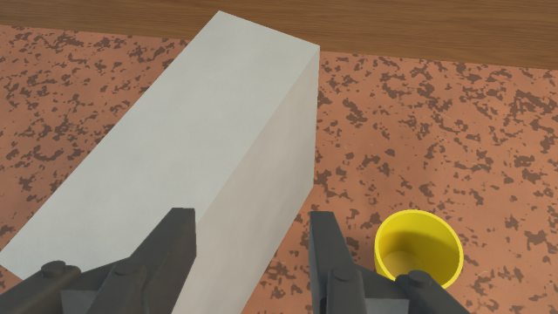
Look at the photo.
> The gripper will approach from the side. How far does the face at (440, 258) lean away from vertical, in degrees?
11 deg
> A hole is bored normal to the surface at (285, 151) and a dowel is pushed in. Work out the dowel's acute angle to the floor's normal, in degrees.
90 deg
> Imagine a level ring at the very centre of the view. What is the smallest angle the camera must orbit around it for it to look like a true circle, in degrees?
32 deg
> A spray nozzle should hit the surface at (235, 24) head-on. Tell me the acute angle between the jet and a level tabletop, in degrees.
90 deg
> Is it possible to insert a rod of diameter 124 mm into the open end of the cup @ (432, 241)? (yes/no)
no
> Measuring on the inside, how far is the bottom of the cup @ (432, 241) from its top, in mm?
56 mm
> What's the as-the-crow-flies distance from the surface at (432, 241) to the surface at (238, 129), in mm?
196 mm
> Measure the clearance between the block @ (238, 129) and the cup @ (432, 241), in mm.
72 mm
